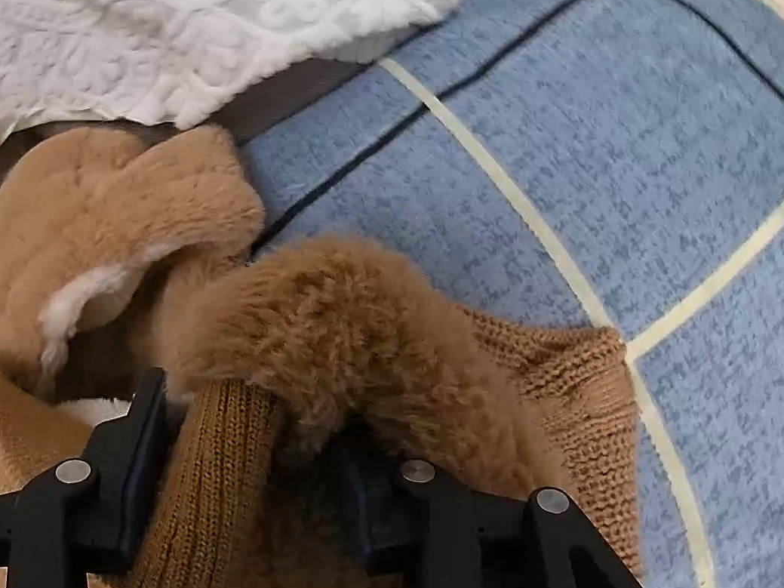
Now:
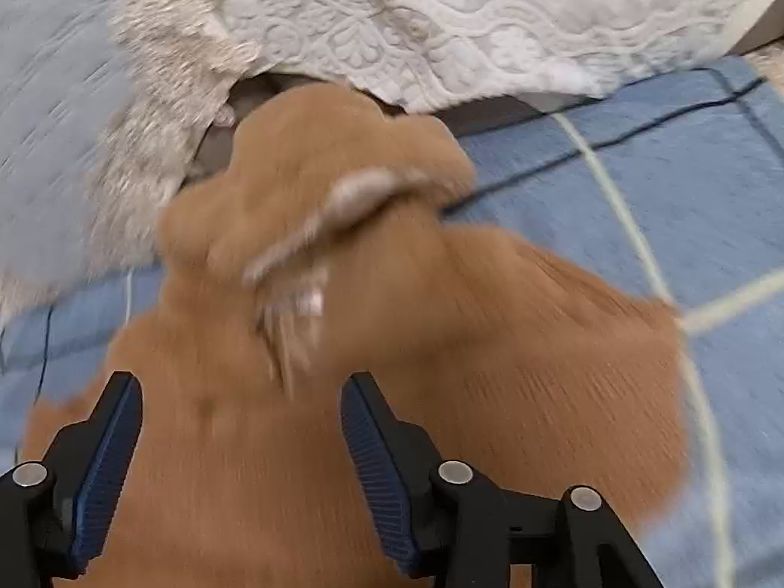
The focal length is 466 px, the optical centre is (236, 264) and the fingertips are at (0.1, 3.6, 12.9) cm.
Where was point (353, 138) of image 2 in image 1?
[63, 223]
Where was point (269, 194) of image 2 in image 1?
out of view
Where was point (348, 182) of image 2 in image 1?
[61, 292]
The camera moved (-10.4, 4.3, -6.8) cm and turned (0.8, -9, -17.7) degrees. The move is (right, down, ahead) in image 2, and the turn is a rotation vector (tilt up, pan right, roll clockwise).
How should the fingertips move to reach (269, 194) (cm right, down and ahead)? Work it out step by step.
Same point in image 1: out of view, so can't triangulate
Depth by eye ~ 27.4 cm
Right of the camera = (x - centre x) * depth / focal length = (269 - 236) * 27.4 / 466 = 1.9 cm
Down from the camera = (y - centre y) * depth / focal length = (194 - 264) * 27.4 / 466 = -4.1 cm
From the fingertips = (right, down, depth) - fingertips = (1.9, -4.1, 27.4) - (0.1, 3.6, 12.9) = (1.8, -7.7, 14.5) cm
If I closed now, would that point be between the fingertips? no
